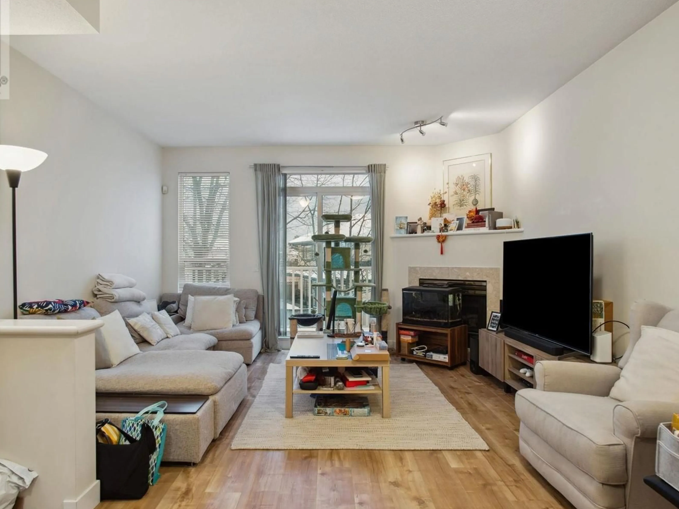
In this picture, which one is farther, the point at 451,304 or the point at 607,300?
the point at 451,304

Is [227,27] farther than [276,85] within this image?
No

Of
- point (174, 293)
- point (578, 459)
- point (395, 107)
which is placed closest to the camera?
point (578, 459)

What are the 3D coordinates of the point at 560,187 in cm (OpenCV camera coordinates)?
(195, -59, 378)

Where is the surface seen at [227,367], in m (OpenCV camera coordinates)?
(-0.84, 0.84, 3.07)

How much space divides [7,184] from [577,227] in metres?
4.33

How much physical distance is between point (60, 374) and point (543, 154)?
4171 mm

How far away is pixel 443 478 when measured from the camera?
91.9 inches

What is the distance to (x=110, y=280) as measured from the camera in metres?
3.92

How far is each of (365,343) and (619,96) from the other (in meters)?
2.58

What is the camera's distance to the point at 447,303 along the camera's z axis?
4765mm

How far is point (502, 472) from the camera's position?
7.92ft

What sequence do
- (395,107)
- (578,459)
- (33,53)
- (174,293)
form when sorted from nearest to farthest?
(578,459) < (33,53) < (395,107) < (174,293)

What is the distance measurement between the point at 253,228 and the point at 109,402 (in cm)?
337

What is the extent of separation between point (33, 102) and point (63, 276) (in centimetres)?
136

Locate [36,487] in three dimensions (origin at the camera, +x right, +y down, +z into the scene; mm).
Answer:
(-1371, 1053, 1831)

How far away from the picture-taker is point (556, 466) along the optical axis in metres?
2.12

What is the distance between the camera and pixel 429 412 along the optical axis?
3327 millimetres

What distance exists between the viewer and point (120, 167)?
4.41m

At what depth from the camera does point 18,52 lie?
2.91 m

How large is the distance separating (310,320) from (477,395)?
1777 mm

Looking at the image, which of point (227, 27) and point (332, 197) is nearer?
point (227, 27)

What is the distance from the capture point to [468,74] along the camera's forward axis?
3.44m
